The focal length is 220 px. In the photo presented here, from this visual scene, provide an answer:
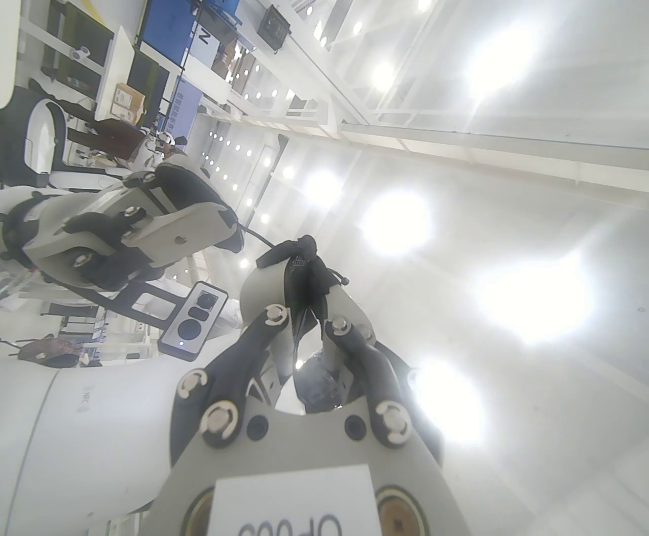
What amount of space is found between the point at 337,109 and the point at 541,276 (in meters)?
5.058

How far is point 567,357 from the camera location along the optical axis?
2706 millimetres

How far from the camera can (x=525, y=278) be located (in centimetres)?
303.4

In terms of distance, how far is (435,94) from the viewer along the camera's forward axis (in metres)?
3.922

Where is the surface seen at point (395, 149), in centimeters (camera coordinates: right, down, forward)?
(162.2, -227.3, 442.2)

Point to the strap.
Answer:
(265, 241)

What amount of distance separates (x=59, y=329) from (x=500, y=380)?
6.617 meters

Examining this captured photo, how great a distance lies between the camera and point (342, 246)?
4605 mm

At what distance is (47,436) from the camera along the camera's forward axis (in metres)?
0.276

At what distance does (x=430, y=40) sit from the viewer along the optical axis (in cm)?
405.2

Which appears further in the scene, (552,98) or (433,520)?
(552,98)

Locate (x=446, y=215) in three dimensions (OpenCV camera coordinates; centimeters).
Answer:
(219.8, -82.4, 370.4)

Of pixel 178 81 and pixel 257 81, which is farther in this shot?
pixel 257 81

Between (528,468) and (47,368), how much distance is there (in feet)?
15.016

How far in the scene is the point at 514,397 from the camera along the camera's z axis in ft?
9.654

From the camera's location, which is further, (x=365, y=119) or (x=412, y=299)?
(x=365, y=119)

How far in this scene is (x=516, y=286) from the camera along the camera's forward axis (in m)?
3.071

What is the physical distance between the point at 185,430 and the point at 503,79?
5.116 meters
